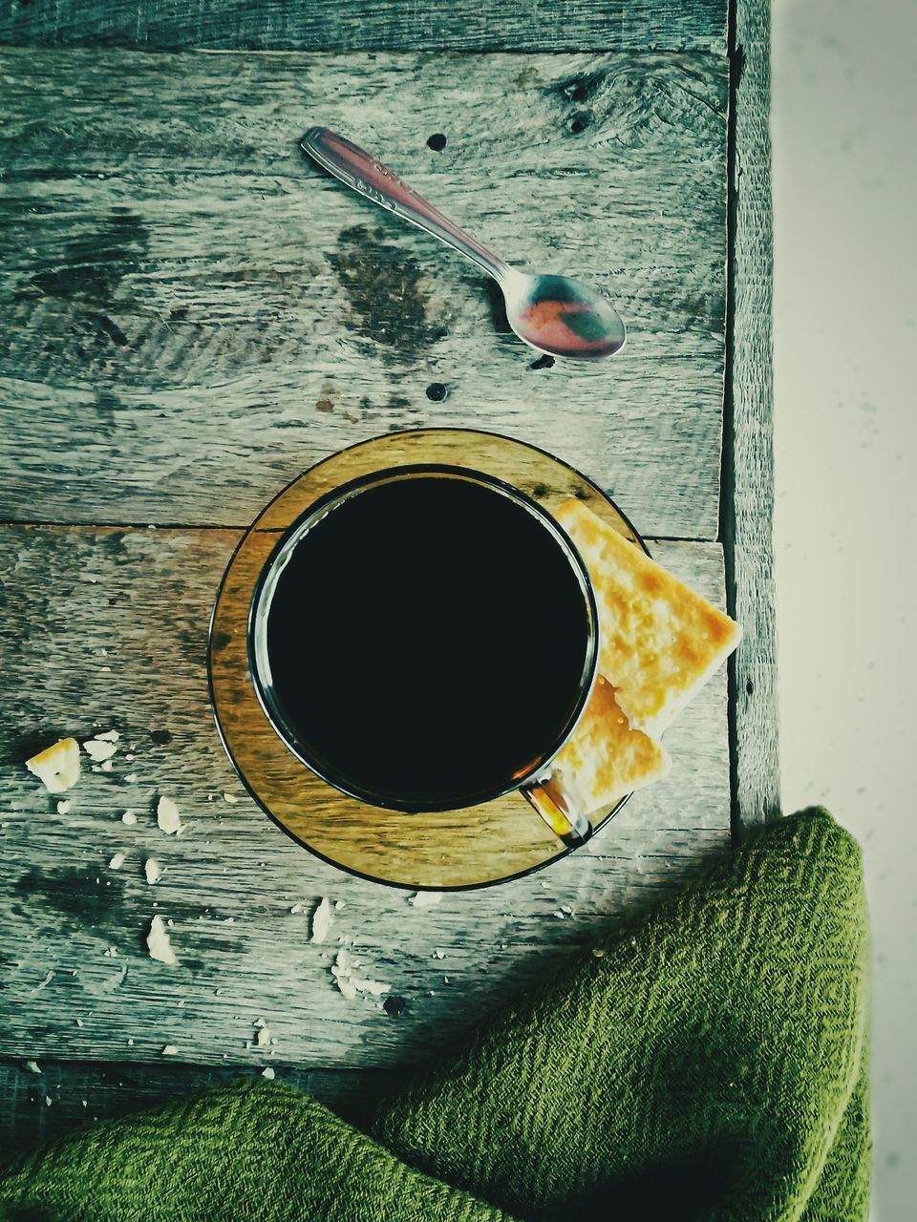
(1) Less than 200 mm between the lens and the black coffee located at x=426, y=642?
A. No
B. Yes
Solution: A
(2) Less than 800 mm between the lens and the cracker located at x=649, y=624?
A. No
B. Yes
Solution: B
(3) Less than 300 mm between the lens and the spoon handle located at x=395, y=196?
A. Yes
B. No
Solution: B
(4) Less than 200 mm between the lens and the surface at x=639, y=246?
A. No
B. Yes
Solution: A
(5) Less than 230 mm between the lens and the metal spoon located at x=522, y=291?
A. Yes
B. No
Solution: B
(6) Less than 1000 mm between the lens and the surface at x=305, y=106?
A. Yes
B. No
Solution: A
